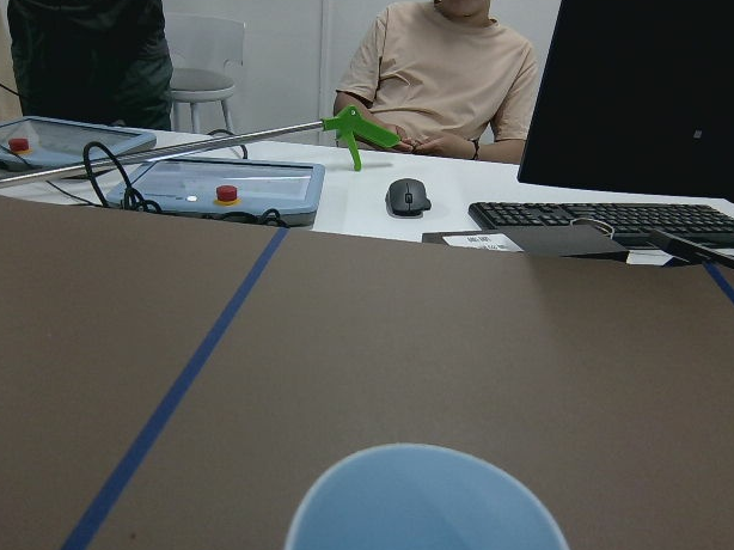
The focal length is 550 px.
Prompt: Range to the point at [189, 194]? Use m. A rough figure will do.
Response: approximately 0.81 m

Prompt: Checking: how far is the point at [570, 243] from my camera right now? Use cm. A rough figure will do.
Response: approximately 65 cm

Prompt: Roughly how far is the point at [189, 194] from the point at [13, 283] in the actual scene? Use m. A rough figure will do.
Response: approximately 0.41 m

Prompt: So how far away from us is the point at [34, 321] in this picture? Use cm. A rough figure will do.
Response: approximately 38 cm

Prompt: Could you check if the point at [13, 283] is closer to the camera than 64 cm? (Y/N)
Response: Y

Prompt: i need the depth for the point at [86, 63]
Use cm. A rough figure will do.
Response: approximately 140 cm

